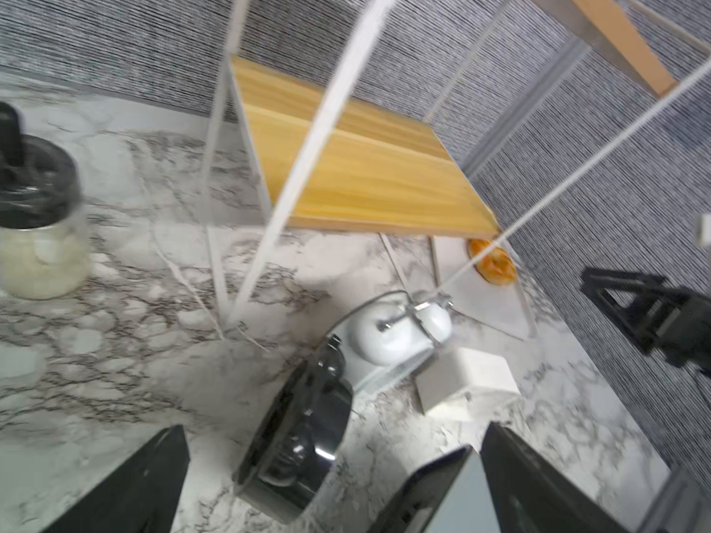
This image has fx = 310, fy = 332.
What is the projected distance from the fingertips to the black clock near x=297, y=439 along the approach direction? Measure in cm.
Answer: 5.8
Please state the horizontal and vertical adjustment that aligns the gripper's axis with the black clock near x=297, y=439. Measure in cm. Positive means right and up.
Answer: -1.9, -8.1
